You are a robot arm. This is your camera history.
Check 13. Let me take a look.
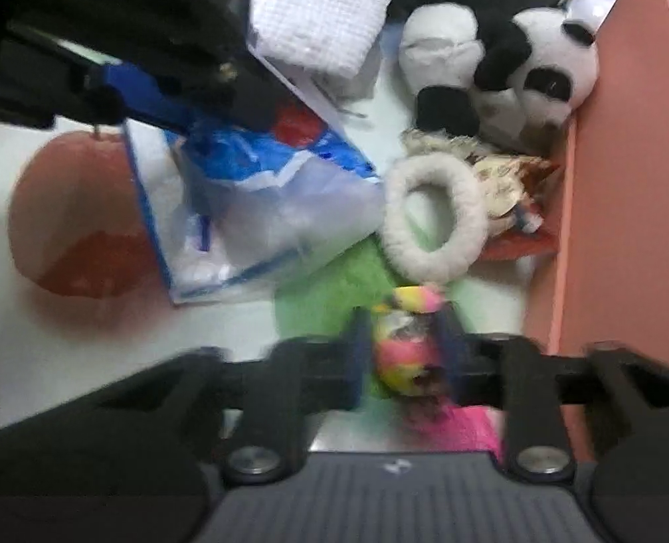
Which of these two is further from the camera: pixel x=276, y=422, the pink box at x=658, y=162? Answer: the pink box at x=658, y=162
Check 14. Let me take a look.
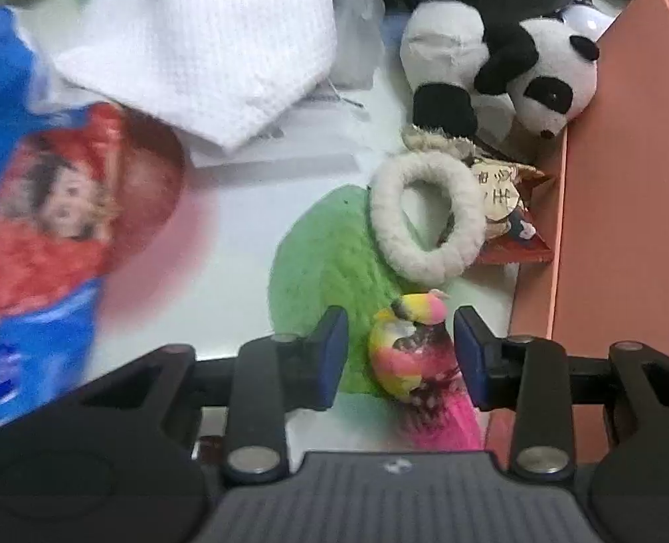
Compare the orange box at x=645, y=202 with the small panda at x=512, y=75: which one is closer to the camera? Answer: the orange box
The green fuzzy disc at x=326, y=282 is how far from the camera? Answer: roughly 19.5 centimeters
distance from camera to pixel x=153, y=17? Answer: roughly 19.0 centimeters
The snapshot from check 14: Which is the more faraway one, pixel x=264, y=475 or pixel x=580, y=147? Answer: pixel x=580, y=147
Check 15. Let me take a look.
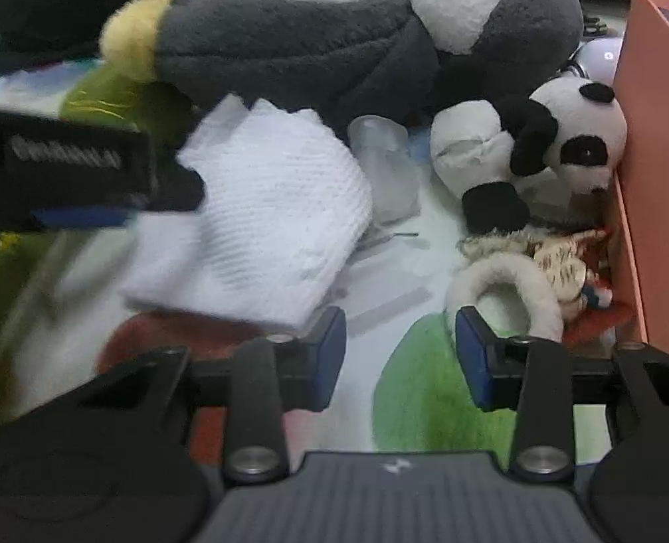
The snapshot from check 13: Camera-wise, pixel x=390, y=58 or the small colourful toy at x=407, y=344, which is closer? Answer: the small colourful toy at x=407, y=344
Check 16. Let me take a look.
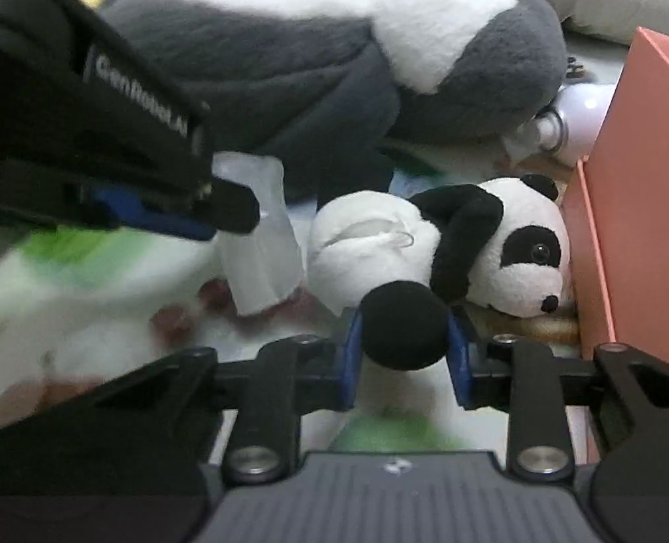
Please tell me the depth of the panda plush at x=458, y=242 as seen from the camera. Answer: roughly 16.0 centimeters
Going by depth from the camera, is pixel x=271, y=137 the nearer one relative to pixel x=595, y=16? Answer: yes
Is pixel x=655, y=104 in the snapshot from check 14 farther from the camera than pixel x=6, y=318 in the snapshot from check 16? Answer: no
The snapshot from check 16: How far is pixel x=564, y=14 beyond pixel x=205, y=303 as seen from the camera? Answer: roughly 20.1 centimeters
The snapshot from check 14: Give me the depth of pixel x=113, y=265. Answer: roughly 16.7 centimeters
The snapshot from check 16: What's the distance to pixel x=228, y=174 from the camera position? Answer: roughly 19.5 centimeters
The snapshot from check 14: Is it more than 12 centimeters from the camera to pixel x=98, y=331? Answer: yes
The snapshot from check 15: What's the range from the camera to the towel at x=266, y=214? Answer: roughly 22.5 centimeters
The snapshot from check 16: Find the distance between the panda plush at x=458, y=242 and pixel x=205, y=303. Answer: roughly 11.5 centimeters
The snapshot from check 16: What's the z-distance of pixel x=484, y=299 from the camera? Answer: roughly 19.6 centimeters
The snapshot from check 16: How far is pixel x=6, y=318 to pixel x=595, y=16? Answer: roughly 55.6 centimeters
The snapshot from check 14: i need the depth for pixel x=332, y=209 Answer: roughly 21.1 centimeters
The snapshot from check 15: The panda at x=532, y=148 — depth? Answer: roughly 23.0 centimeters
